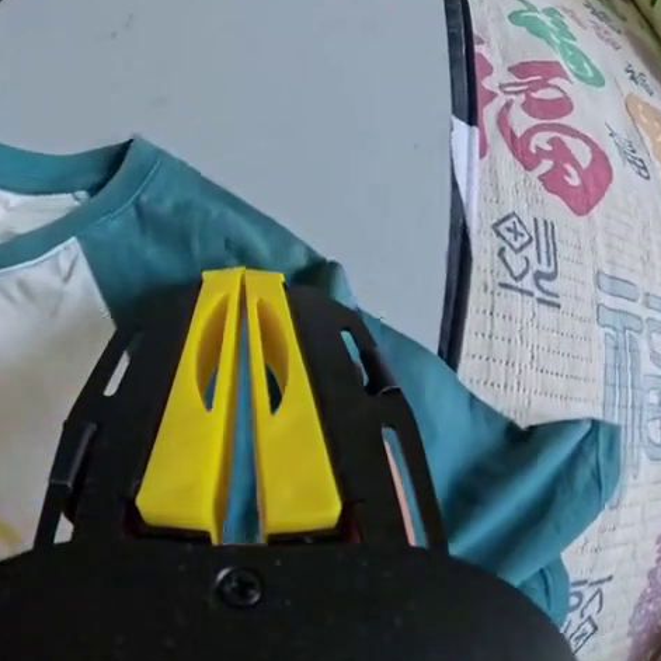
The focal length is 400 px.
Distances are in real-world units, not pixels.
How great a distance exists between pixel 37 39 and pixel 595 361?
77.1 cm

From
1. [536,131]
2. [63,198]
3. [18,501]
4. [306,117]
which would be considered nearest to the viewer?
[18,501]

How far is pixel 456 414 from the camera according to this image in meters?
0.30

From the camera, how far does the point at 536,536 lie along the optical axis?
291 millimetres

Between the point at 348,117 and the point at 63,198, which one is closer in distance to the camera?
the point at 63,198

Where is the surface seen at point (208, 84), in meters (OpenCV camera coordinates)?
(-0.117, -0.254, 0.350)

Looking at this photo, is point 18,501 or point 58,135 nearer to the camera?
point 18,501

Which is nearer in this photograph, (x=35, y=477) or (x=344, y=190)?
(x=35, y=477)

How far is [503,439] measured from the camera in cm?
31.9

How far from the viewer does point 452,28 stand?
19.01 inches

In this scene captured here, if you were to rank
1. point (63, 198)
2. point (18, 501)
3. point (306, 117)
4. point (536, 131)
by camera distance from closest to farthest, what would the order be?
point (18, 501), point (63, 198), point (306, 117), point (536, 131)

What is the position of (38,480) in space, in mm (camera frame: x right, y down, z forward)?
(-198, 114, 222)

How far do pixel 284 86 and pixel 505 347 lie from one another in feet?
1.11

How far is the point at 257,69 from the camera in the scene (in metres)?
0.37

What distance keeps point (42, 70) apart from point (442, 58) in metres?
0.50

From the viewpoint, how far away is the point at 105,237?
27.2cm

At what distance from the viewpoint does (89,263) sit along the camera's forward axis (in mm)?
266

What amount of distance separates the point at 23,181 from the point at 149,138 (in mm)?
126

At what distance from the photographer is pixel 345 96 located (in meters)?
0.38

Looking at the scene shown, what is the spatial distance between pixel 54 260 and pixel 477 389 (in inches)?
14.42

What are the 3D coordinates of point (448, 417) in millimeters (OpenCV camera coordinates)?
(90, 65, 298)

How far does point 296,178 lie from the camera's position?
1.102 feet

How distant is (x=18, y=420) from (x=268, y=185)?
0.28 m
